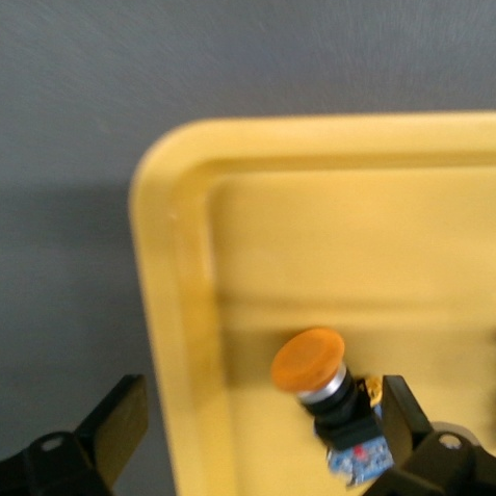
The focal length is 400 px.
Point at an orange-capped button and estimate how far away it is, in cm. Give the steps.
Location: (306, 363)
Edge pixels: (280, 389), (337, 333)
Size in the image = √((337 - 280)² + (389 - 333)²) = 80 px
Actual size ≈ 4.0 cm
Depth = focal length · actual size / size in the image = 400 · 4.0 / 80 = 20.0 cm
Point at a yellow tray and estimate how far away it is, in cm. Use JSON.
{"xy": [412, 233], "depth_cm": 19.6}
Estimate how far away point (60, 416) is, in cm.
24.2
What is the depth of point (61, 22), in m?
0.17
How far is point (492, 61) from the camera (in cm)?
17.3
